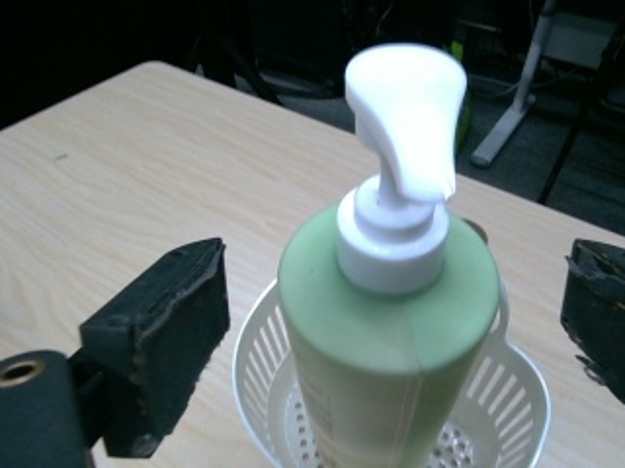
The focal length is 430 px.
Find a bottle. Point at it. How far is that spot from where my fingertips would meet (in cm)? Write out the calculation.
Where the fingertips would meet: pixel (392, 258), depth ≈ 11.2 cm
Bottle: pixel (389, 281), depth ≈ 12.6 cm
Forward = object depth − fingertip depth = 12.6 − 11.2 = 1.4 cm
Right of the fingertips ≈ 0.0 cm
Down from the fingertips ≈ 0.8 cm
Total distance = √(forward² + right² + down²) = √(1.4² + 0.0² + 0.8²) = 1.6 cm
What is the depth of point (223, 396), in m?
0.304
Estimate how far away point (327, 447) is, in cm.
20.5
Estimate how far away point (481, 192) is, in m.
0.451
